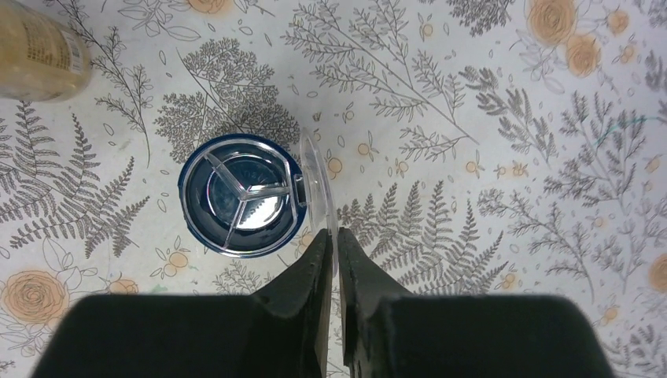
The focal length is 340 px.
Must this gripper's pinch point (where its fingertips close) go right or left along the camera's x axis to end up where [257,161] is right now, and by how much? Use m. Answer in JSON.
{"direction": "left", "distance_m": 0.045}

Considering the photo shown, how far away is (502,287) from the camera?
0.292 metres

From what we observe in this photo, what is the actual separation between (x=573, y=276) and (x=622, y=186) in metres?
0.089

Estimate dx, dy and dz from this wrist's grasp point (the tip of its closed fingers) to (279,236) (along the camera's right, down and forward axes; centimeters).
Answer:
(-3.3, 0.8, 5.4)

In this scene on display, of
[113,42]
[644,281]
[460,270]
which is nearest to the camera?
[113,42]

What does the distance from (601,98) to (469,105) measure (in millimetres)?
116

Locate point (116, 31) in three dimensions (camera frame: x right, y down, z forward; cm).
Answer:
(-14.0, -10.2, 21.3)

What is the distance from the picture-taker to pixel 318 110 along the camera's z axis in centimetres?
24.2

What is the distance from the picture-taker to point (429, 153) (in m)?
0.260

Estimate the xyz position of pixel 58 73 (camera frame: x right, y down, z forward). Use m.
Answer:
(-0.153, -0.066, 0.185)

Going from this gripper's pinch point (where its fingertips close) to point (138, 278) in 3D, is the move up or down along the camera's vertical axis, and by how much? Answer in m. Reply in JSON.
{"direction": "down", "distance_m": 0.043}

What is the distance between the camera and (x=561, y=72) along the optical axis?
265 mm

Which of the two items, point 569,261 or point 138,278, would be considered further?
point 569,261

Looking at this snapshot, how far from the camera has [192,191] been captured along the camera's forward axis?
0.195 metres

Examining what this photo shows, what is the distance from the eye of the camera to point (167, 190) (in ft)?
0.771

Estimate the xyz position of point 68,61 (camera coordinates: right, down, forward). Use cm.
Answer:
(-15.2, -7.5, 19.0)

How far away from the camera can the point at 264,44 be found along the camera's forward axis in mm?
228

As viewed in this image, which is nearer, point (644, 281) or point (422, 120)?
point (422, 120)

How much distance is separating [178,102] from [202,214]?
8.3 centimetres

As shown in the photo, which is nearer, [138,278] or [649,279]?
[138,278]

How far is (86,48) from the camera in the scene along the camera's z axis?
0.693 ft

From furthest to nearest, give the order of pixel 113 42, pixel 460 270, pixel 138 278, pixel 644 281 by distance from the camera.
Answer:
1. pixel 644 281
2. pixel 460 270
3. pixel 138 278
4. pixel 113 42

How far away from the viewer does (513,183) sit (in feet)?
0.905

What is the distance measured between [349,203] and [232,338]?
8.92 inches

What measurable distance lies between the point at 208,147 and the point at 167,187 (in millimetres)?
68

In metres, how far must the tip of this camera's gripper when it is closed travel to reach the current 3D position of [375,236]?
0.121

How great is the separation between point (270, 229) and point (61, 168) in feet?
0.486
